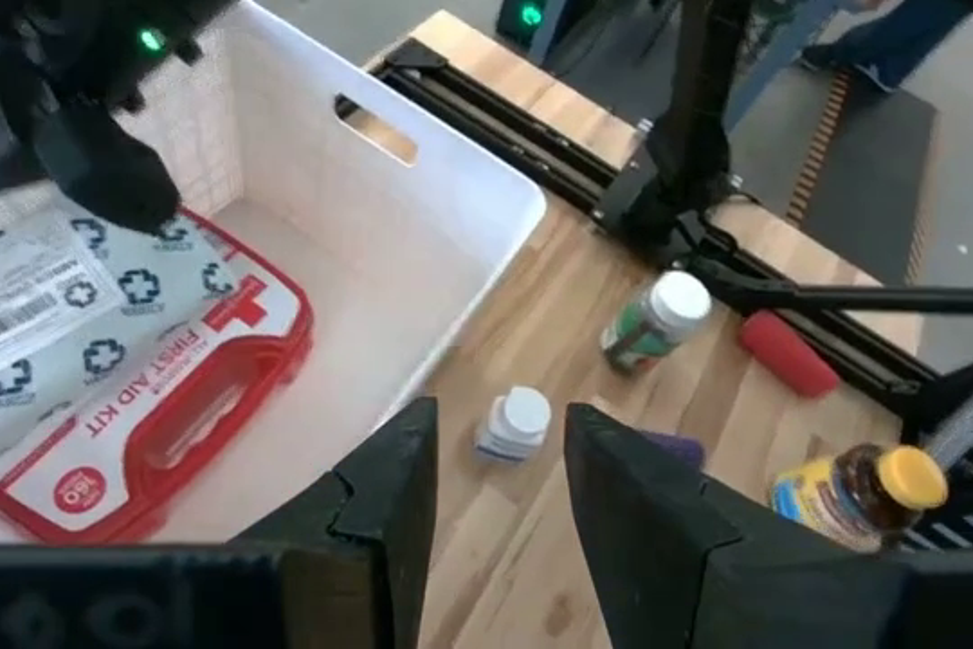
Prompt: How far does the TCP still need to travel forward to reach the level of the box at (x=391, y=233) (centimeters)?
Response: About 42 centimeters.

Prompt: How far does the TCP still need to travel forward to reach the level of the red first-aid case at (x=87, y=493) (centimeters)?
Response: About 22 centimeters.

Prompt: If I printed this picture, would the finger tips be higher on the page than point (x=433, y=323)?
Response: No.

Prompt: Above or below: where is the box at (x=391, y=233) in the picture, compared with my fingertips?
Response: Above.

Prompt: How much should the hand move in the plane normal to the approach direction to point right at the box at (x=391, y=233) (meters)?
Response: 0.07 meters to the left, 0.04 meters down.

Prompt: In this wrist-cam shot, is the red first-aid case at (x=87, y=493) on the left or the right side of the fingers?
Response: Left.

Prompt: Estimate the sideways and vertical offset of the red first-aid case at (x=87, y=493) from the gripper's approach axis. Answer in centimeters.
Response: 25 centimeters to the left, 17 centimeters down.

